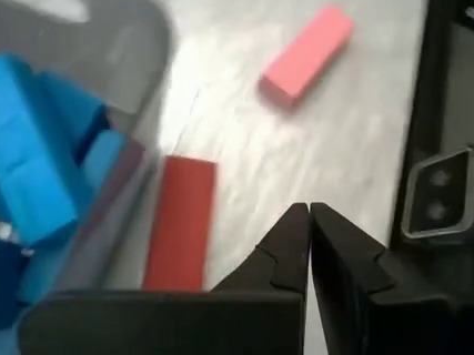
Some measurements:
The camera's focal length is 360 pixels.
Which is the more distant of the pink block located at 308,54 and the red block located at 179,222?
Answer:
The pink block
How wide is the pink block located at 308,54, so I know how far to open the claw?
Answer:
Approximately 2.5 cm
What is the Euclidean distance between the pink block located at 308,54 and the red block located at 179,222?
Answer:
Approximately 11.9 cm
